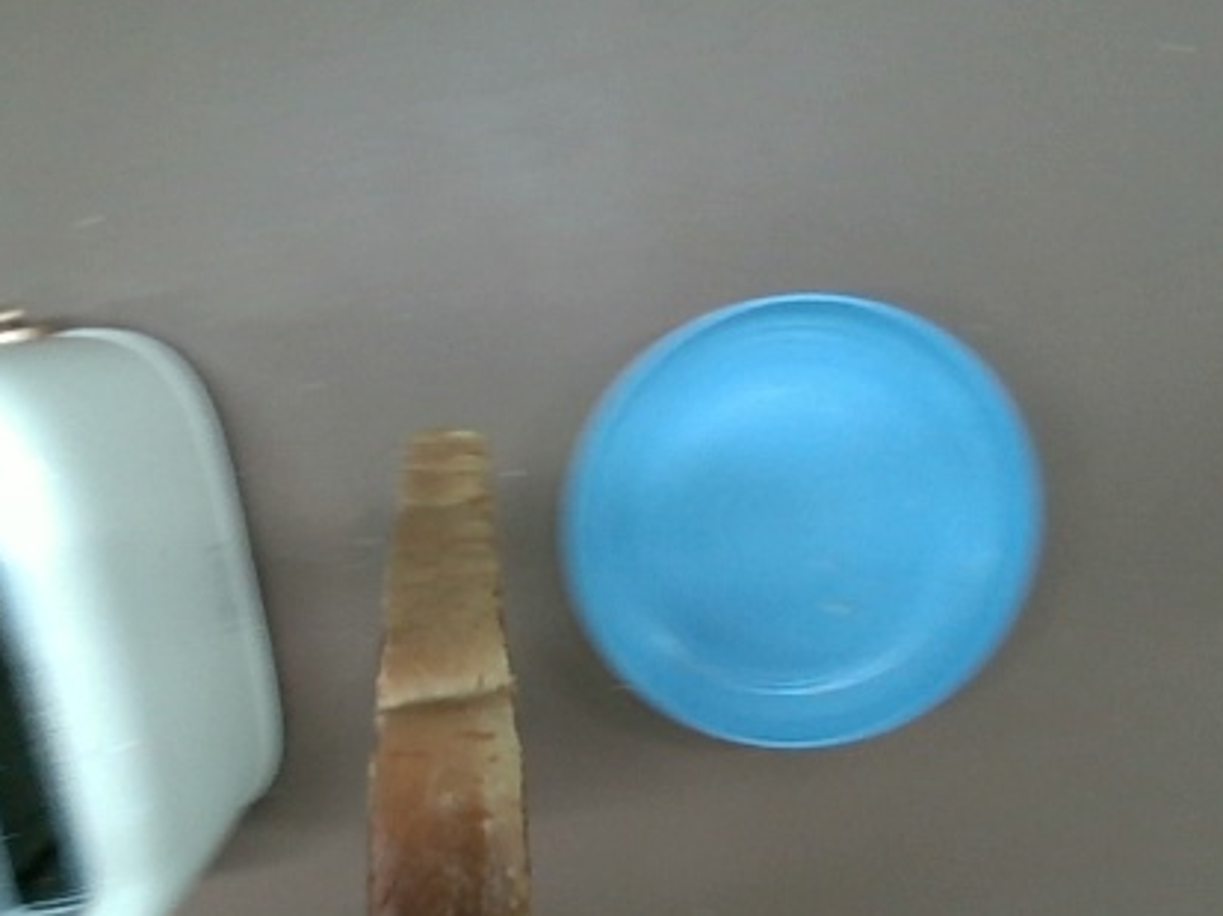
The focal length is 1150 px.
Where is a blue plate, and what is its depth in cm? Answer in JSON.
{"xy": [799, 503], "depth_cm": 50.3}
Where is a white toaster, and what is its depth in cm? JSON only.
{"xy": [25, 503], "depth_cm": 36.0}
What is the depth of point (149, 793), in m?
0.39
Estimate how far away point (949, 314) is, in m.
0.49
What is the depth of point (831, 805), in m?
0.54
